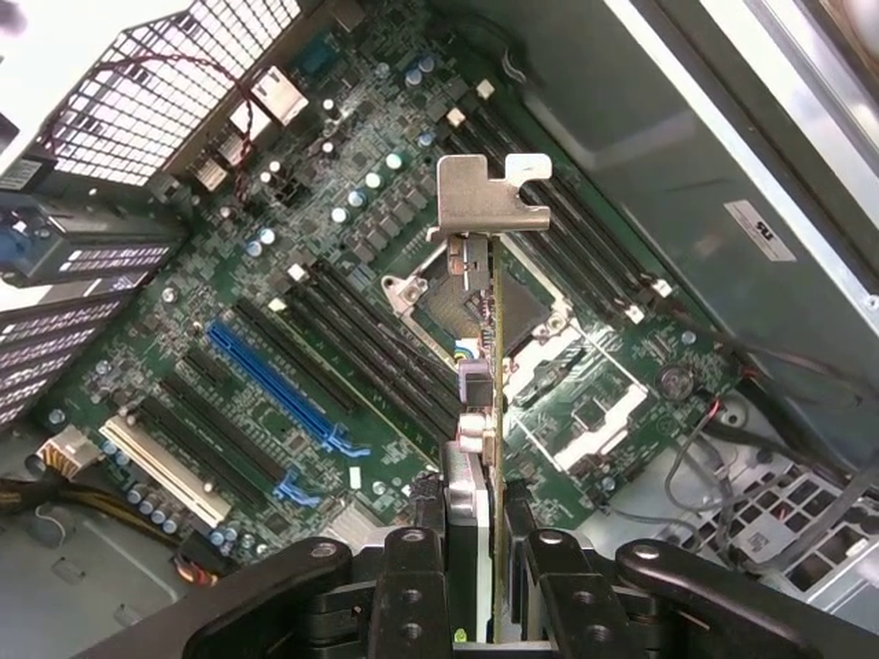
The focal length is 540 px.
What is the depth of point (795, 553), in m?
0.259
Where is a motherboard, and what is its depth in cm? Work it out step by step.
Location: (279, 364)
Endpoints: (195, 177), (583, 519)
Size in pixels = sqrt((583 - 195)^2 + (519 - 177)^2) = 517 px
True size: about 30.2 cm
Depth = focal length * true size / size in pixels = 540 * 30.2 / 517 = 31.5 cm
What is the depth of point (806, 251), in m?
0.166
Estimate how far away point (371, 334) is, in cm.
30.8
